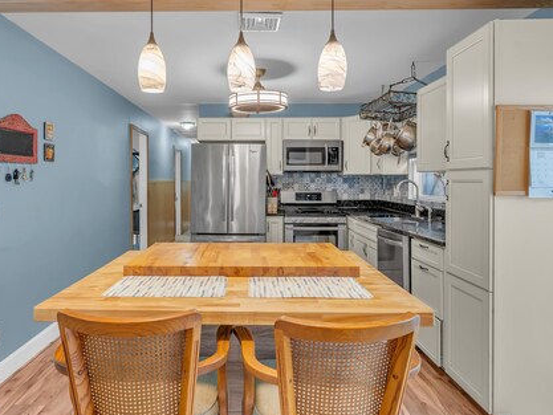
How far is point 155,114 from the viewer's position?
20.2ft

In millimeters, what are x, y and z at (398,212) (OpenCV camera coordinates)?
(1390, 50, 4776)

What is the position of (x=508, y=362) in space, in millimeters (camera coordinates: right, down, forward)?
(1172, 785, 2204)

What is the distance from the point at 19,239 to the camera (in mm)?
2597

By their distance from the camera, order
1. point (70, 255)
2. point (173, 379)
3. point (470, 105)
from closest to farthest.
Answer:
1. point (173, 379)
2. point (470, 105)
3. point (70, 255)

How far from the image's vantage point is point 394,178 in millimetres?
5166

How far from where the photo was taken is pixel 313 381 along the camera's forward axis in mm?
1140

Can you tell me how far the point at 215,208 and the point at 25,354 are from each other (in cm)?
235

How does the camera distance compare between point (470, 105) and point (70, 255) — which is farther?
point (70, 255)

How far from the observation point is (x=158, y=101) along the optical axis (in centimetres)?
505

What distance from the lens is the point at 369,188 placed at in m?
5.31

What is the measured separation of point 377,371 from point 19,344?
2.61 meters

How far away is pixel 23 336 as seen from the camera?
2.71m

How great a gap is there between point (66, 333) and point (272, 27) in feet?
7.37

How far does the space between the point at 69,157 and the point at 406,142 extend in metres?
2.93

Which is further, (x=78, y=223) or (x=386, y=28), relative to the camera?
(x=78, y=223)

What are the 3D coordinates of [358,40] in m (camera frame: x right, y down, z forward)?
(0.61, -1.25, 3.00)

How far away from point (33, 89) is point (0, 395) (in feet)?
6.73

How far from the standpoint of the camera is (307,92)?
4567 mm

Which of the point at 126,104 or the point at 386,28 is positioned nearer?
the point at 386,28

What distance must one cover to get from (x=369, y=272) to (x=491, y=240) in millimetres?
730

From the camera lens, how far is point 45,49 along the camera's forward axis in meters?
2.87

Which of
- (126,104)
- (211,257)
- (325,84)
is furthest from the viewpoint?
(126,104)
